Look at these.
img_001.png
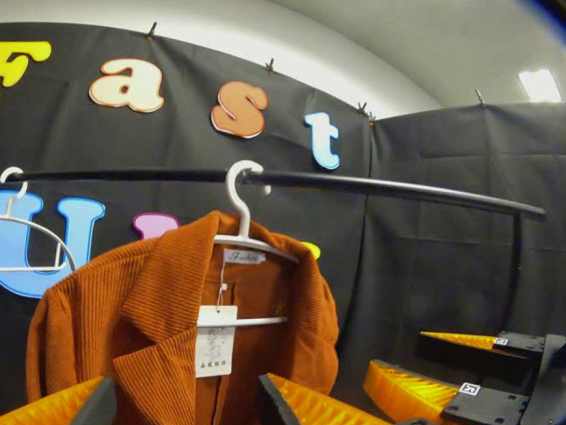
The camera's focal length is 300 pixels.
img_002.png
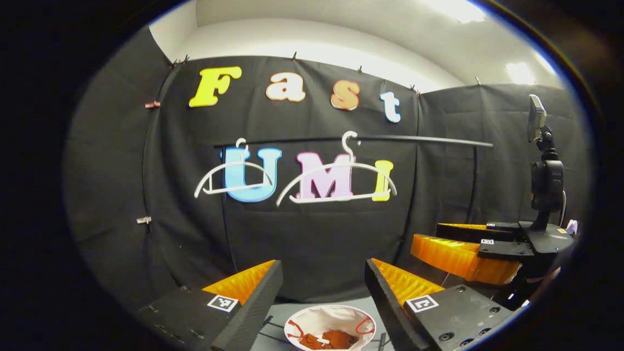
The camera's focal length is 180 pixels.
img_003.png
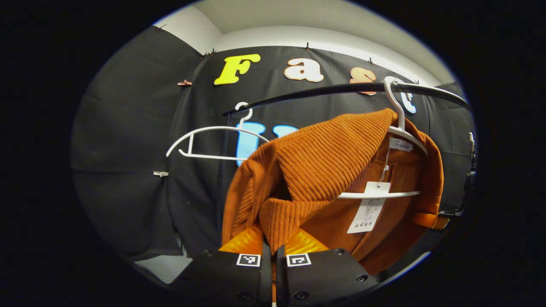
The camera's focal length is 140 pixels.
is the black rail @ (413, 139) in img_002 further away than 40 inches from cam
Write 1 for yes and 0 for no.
0
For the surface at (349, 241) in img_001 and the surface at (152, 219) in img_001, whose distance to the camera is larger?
surface at (349, 241) in img_001
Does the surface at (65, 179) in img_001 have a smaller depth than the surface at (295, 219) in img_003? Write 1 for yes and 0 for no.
0
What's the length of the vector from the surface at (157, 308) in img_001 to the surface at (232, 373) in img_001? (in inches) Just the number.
5.7
